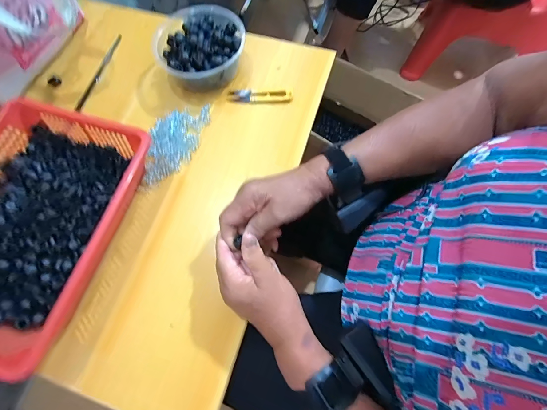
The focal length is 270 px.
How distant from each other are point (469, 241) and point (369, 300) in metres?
0.133

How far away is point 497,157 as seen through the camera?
0.672ft

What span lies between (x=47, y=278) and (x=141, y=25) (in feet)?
1.473

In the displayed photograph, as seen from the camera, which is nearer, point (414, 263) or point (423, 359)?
point (423, 359)

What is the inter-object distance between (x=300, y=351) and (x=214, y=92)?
1.326 ft

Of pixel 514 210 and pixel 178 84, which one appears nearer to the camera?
pixel 514 210

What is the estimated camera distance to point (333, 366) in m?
0.263

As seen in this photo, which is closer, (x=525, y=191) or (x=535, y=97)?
(x=525, y=191)

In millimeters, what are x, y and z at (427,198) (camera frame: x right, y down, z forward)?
(168, -7, 299)

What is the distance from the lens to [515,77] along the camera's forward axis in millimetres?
252

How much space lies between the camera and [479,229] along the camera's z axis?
0.193 m

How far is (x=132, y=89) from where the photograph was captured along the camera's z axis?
0.469 m

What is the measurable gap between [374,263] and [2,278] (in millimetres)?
454

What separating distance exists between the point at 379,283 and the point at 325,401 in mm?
123

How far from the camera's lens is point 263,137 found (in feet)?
1.560

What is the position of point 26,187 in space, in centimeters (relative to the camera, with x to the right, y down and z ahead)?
(-33.7, -2.4, 37.5)

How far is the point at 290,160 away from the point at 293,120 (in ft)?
0.226

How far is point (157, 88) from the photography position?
46.8cm

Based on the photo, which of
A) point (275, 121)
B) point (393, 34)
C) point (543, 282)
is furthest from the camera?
point (393, 34)

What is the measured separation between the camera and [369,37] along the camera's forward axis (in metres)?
1.126

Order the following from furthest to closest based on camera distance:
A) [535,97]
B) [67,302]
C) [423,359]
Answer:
[67,302] → [535,97] → [423,359]

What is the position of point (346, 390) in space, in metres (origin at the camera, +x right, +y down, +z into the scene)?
(0.066, 0.169, 0.249)

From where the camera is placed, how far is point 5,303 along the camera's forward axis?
33.2 centimetres
